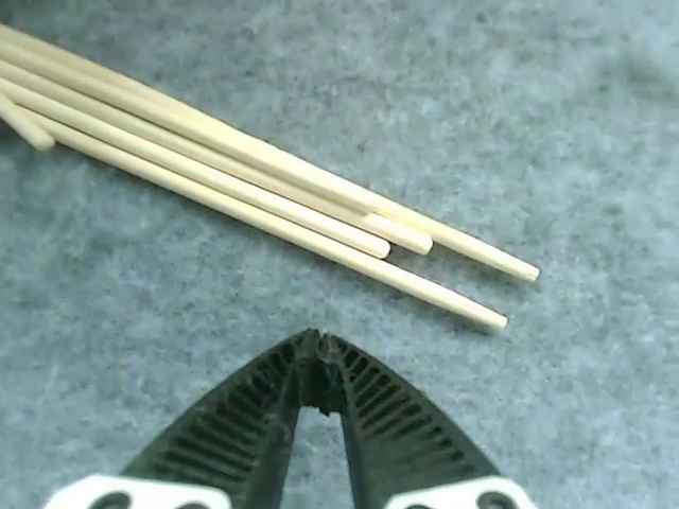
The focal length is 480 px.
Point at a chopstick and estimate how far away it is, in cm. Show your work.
Position in the image: (279, 227)
Endpoints: (43, 126), (505, 324)
Apparent size = sqrt((505 - 43)^2 + (324 - 126)^2) = 503 px
Actual size: about 14.9 cm
Depth = focal length * actual size / apparent size = 480 * 14.9 / 503 = 14.2 cm
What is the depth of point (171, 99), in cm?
14.7
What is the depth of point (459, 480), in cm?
7.9
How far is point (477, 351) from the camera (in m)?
0.14
